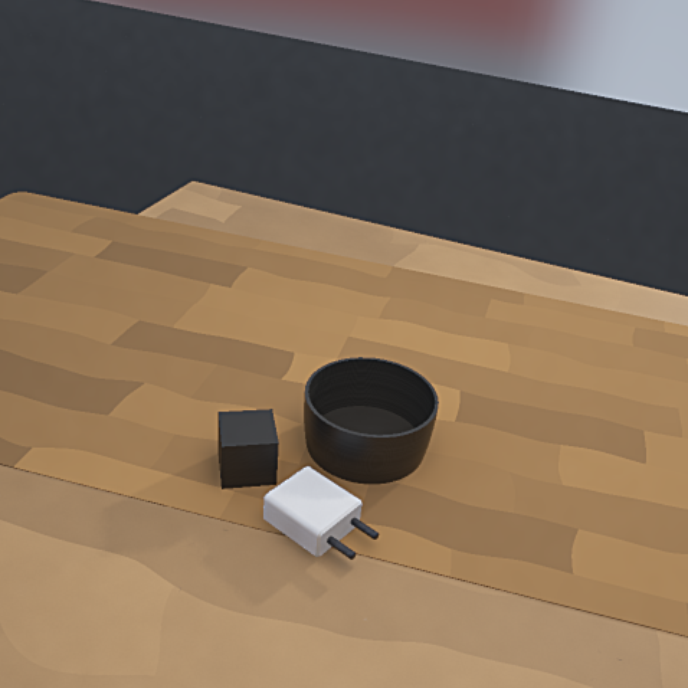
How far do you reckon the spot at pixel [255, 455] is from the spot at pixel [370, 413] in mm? 102 mm
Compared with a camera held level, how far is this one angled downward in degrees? 32°
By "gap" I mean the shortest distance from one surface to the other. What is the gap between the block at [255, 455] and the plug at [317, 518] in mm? 14 mm
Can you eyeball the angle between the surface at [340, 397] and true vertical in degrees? 7°
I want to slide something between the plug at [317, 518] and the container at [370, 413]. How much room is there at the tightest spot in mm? 17 mm
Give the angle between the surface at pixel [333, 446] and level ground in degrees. 87°
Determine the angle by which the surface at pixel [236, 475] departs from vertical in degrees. 0°
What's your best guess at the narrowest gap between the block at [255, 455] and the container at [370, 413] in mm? 19 mm
